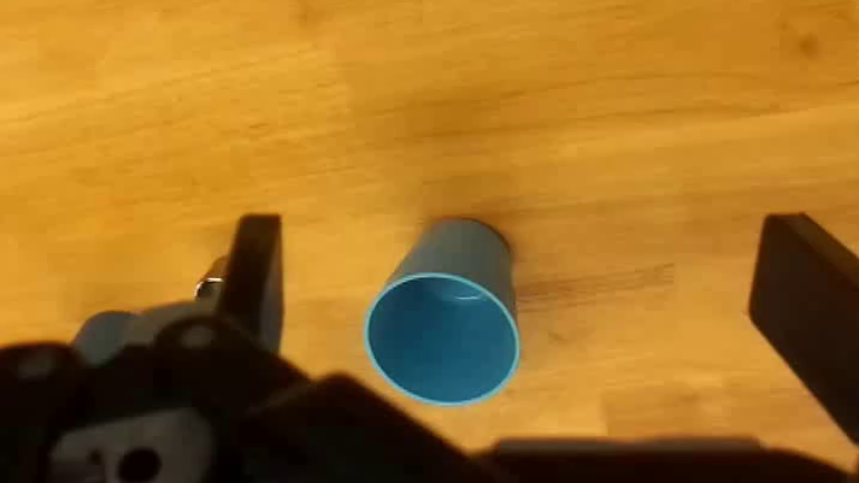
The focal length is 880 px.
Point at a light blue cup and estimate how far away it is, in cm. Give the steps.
Location: (442, 337)
Endpoints: (442, 221), (442, 405)
Apparent size = 405 - 221 = 184 px
Physical size ≈ 10.1 cm
Distance = focal length * physical size / apparent size = 880 * 10.1 / 184 = 48.3 cm
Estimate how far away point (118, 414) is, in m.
0.11
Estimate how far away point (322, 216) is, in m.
0.53
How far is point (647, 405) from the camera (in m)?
0.52
